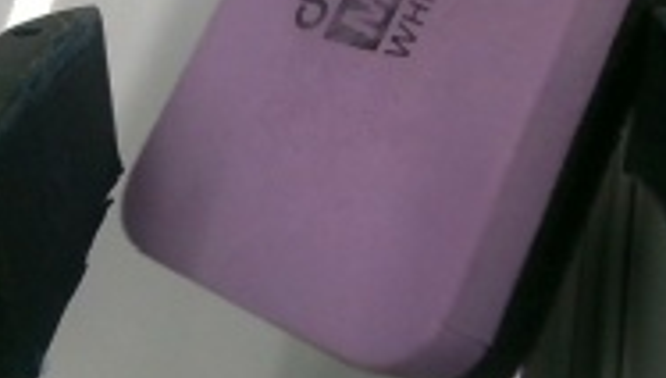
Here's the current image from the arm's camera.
Which is the more distant of the spot at pixel (268, 336) and the spot at pixel (197, 226)? Use a full sentence.
Checking the spot at pixel (268, 336) against the spot at pixel (197, 226), the farther from the camera turns out to be the spot at pixel (268, 336).
Distance of the spot at pixel (389, 37) from the lens? Roughly is fine. Use a full sentence.
The spot at pixel (389, 37) lies at roughly 4in from the camera.
what depth is the spot at pixel (521, 233) at
Roughly is fine. Use a full sentence.
Seen from the camera, the spot at pixel (521, 233) lies at a depth of 3in.
Estimate the distance between the camera and the spot at pixel (186, 247). Roughly is fine. Use a full sentence.
The camera is separated from the spot at pixel (186, 247) by 4in.
What's the distance from my viewpoint to the spot at pixel (379, 354)? Roughly is fine. Use a full sentence.
The photo places the spot at pixel (379, 354) at a depth of 3in.
